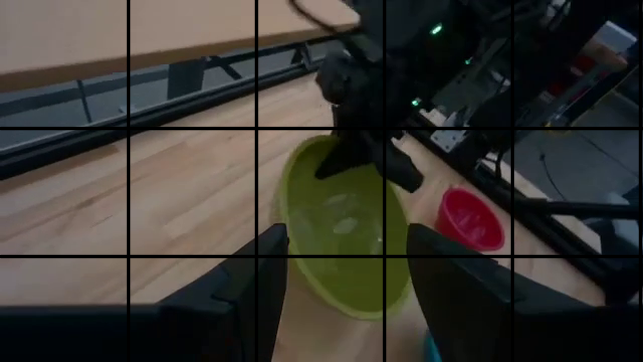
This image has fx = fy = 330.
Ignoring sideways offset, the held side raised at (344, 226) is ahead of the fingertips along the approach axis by 27.3cm.
